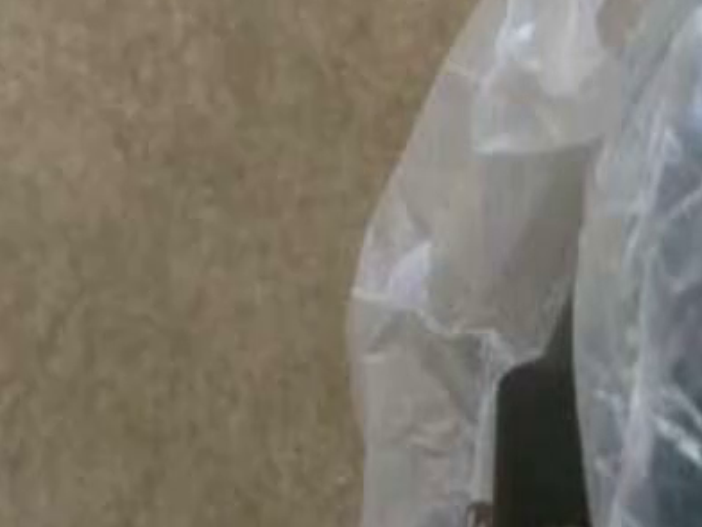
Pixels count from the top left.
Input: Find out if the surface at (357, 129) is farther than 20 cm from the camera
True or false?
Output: True.
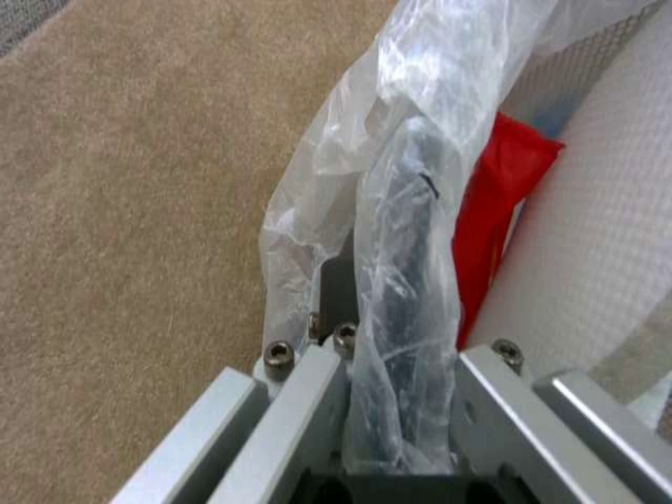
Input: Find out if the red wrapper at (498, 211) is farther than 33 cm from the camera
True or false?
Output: False.
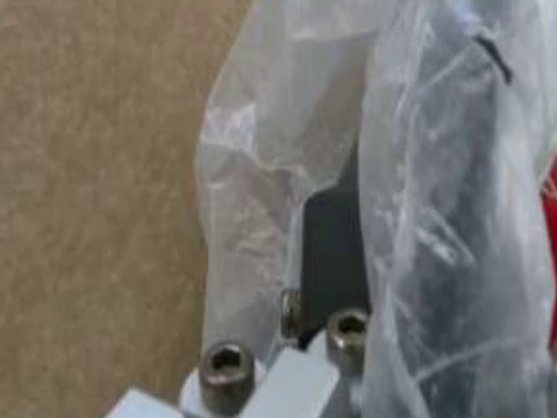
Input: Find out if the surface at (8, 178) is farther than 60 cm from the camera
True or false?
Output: False.
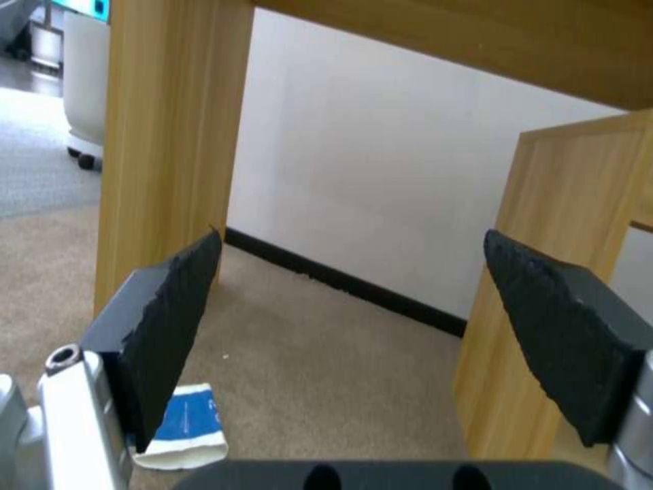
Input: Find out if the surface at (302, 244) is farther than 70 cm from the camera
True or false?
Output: True.
